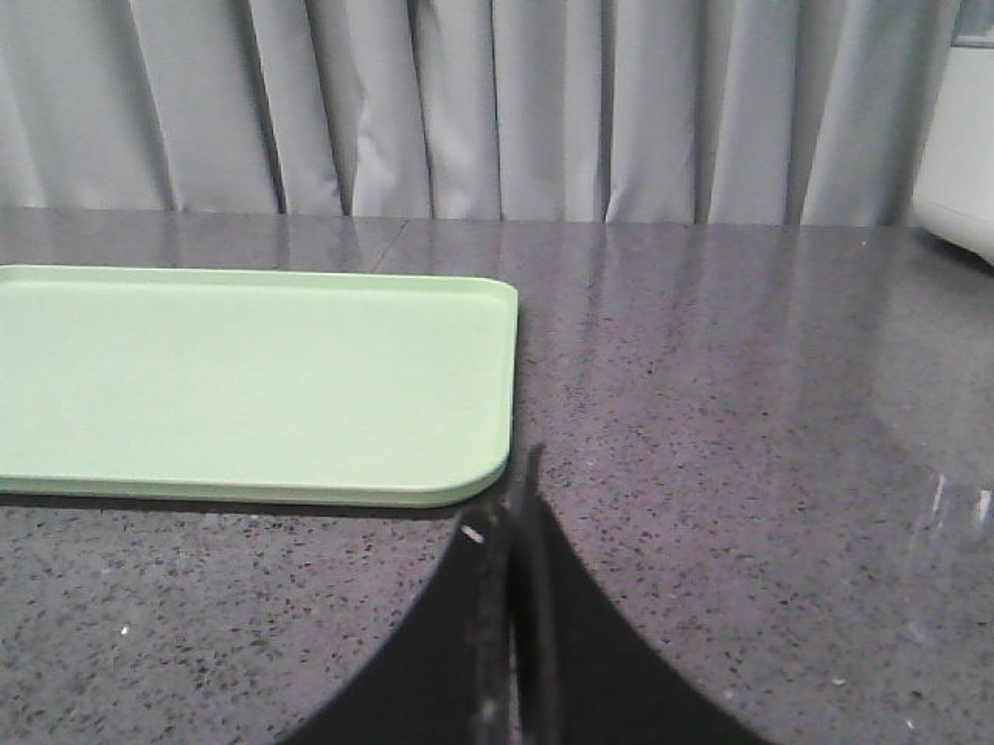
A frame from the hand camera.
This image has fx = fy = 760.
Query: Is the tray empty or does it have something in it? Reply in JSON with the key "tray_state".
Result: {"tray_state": "empty"}
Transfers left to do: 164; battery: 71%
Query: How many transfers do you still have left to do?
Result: 164 transfers left.
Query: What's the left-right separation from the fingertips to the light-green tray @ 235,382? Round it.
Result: 13 centimeters to the left.
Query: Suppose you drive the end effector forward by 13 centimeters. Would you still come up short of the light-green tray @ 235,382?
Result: Yes.
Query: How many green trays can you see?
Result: I can see one green tray.
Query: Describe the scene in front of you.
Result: A pale green tray sits on a dark, speckled, shiny surface, towards the left. Grey pleated curtains hang behind it, and part of a white object shows at the right edge. The dark tips of my gripper are blurry in the foreground.
